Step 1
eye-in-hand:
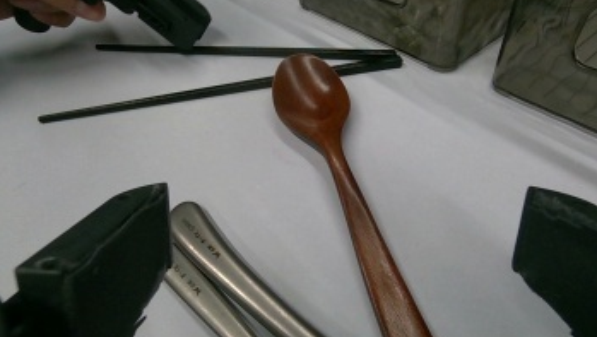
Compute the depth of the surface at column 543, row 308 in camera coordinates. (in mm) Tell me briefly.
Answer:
Maybe 127 mm.
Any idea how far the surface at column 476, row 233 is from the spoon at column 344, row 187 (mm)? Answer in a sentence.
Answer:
That's roughly 58 mm.
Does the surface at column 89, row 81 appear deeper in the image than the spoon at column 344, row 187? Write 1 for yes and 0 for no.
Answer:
1
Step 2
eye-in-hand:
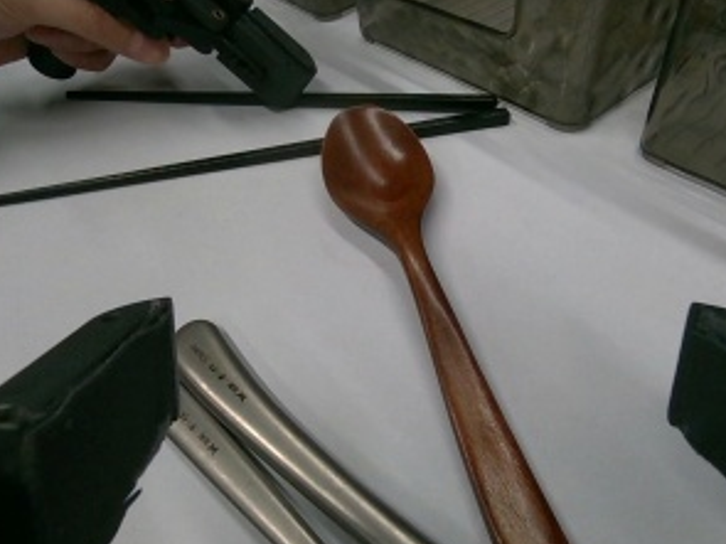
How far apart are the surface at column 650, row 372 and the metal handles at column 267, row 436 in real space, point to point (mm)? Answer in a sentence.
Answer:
I get 107 mm.
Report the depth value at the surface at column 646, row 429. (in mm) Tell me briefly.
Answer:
Somewhere near 136 mm.
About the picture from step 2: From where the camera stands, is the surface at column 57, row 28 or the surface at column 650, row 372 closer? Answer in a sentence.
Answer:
The surface at column 650, row 372 is closer to the camera.
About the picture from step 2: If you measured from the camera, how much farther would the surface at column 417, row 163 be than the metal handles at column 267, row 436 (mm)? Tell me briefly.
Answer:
Just about 52 mm.
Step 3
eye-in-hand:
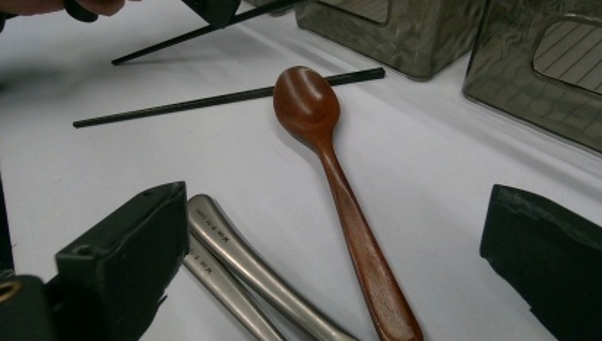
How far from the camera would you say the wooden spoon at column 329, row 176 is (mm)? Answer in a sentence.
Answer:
It's 169 mm away.
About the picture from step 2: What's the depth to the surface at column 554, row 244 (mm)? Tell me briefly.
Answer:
Around 182 mm.
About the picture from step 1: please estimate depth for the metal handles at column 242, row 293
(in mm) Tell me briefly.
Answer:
Approximately 144 mm.
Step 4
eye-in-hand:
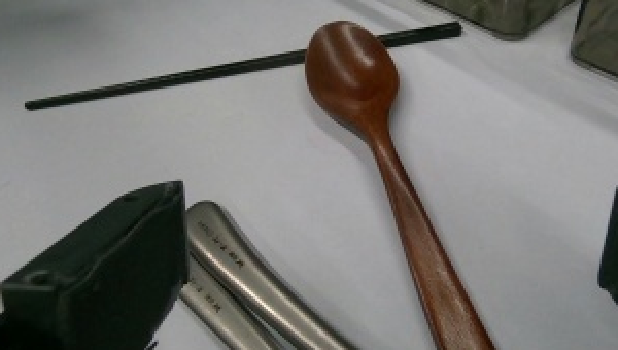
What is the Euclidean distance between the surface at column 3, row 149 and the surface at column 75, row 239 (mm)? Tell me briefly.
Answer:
Roughly 218 mm.
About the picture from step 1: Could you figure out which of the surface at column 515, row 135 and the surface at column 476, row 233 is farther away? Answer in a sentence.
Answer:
The surface at column 515, row 135 is the more distant one.
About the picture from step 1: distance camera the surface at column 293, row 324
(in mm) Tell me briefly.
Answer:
Roughly 134 mm.
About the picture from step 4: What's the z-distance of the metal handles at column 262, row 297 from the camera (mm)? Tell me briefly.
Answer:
About 149 mm from the camera.
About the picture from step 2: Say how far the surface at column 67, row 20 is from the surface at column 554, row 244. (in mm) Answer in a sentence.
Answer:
My estimate is 224 mm.
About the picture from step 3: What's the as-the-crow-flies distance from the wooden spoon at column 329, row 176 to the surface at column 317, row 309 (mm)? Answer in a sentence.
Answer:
The distance is about 67 mm.
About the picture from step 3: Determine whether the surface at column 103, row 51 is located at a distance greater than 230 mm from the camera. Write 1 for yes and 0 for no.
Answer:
1
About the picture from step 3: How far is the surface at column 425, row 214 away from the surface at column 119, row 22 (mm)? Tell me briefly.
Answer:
Straight line: 413 mm.
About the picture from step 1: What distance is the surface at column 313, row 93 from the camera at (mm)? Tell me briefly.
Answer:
196 mm or so.
